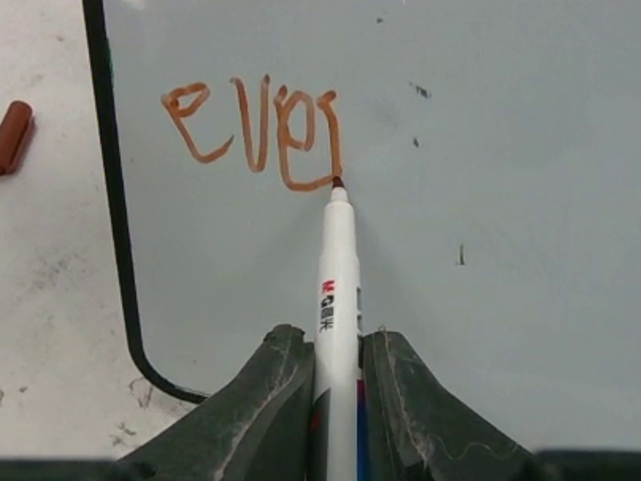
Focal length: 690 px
Input: Give me the depth of pixel (508, 188).
Output: around 178 millimetres
Input: Which of these is closer to the viewer: pixel (345, 151) or pixel (565, 81)?
Output: pixel (565, 81)
Input: From where this photo was taken, how far away is pixel (129, 143)?
Output: around 204 millimetres
Input: What's the camera depth reading for pixel (327, 216)?
Output: around 179 millimetres
Input: What's the depth of pixel (237, 194) in this frame?
Output: around 204 millimetres
